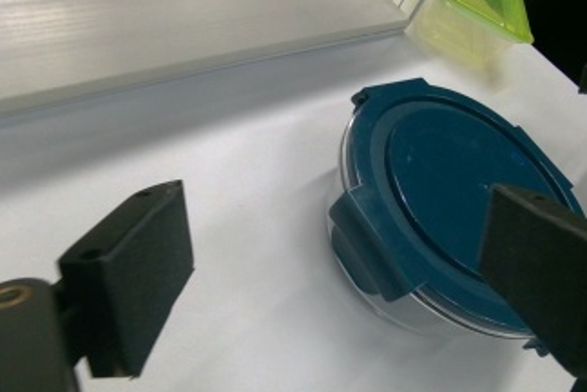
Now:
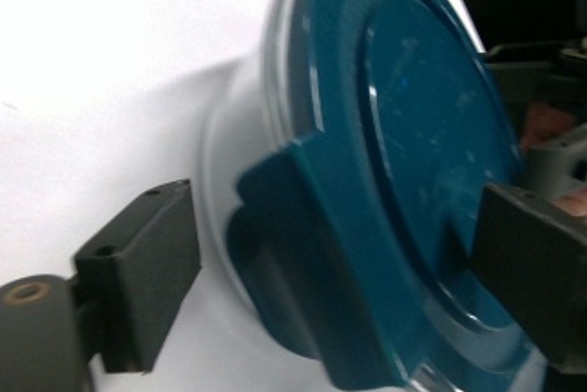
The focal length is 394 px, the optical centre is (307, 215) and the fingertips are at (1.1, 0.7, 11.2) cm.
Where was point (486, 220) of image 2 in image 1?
[495, 222]
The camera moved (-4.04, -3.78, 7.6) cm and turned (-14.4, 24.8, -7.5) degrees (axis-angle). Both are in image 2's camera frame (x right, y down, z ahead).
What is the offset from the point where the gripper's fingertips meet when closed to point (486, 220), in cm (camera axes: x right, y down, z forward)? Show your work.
In image 1: (495, 222)
Lens distortion: small
With the camera's turn undone = (495, 222) rotated by (14.4, -24.8, 7.5) degrees = (317, 136)
Shift in x = 317 - 486 = -169 px
Pixels from centre = 317 - 307 = 10 px
Depth = (focal length * move right - pixels from centre * move ahead) / shift = (394 * (-4.04) - 10 * 7.6) / (-169) = (-1591.76 - 76) / (-169) = -1667.76 / (-169) = 9.9 cm
Right of the camera = (x - centre x) * depth / focal length = (486 - 307) * 9.9 / 394 = 4.5 cm
Down from the camera = (y - centre y) * depth / focal length = (220 - 215) * 9.9 / 394 = 0.1 cm
Offset = (right, down, depth) - fingertips = (4.5, 0.1, 9.9) - (1.1, 0.7, 11.2) = (3.4, -0.6, -1.3) cm
Would closing now pinch that exact spot? maybe
